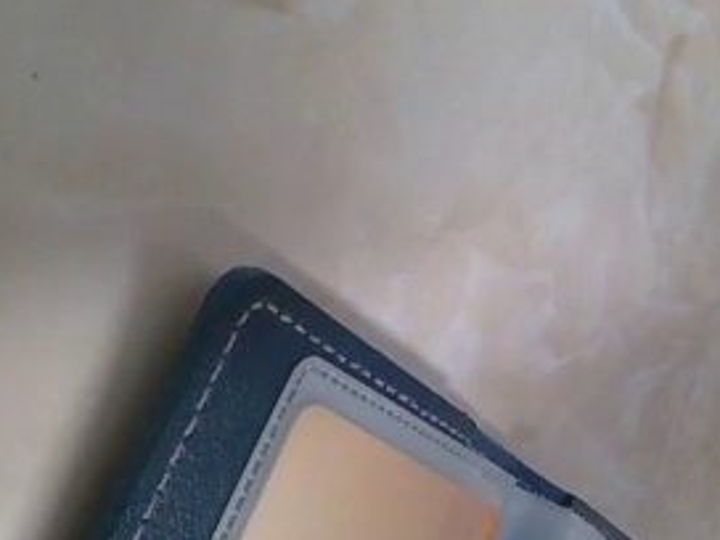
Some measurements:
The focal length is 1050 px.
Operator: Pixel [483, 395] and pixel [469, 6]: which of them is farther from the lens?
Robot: pixel [483, 395]
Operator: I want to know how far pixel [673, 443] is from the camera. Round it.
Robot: 23 centimeters
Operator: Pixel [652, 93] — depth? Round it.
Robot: 18 centimeters
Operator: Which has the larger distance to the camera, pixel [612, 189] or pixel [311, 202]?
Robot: pixel [612, 189]
